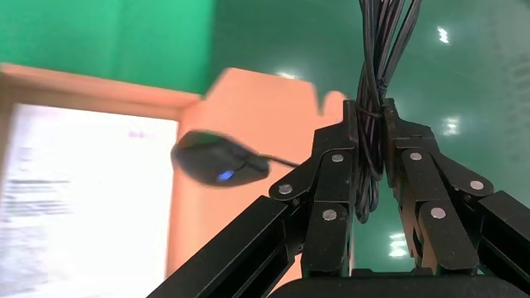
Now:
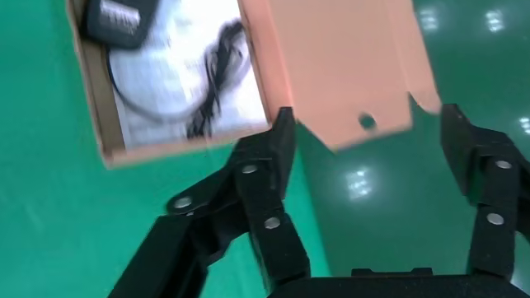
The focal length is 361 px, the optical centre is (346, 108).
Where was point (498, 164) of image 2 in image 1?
on the gripper
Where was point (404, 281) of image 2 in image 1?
on the gripper
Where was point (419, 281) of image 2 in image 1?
on the gripper
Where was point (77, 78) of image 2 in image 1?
out of view
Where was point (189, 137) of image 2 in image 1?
out of view
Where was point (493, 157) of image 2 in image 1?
on the gripper
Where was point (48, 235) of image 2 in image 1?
out of view
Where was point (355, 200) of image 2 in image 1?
out of view
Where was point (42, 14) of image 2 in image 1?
out of view
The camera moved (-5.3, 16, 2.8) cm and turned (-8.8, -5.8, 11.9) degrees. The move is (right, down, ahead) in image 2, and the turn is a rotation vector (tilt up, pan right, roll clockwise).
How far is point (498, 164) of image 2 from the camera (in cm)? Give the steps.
Same point in image 1: it moves with the camera, so can't triangulate
Depth by eye ~ 11.3 cm
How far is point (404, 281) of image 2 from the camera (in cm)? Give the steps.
Same point in image 1: it moves with the camera, so can't triangulate
Depth by eye ~ 7.0 cm
